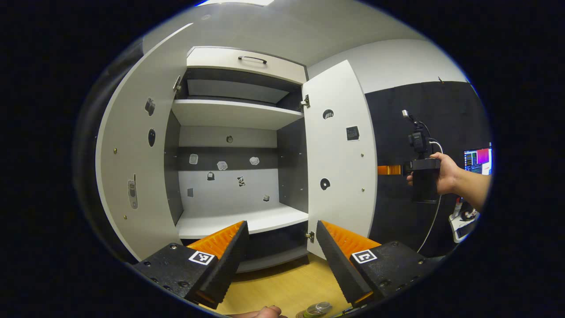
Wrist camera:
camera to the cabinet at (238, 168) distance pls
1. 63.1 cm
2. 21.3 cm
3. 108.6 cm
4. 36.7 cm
1
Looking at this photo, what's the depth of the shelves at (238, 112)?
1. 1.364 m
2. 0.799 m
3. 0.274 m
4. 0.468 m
4
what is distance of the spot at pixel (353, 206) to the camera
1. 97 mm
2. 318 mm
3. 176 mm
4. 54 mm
2
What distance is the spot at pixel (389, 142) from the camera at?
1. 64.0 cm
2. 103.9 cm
2
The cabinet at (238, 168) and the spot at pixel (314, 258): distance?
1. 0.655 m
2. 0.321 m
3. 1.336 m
1
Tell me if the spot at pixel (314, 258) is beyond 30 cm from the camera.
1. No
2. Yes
2
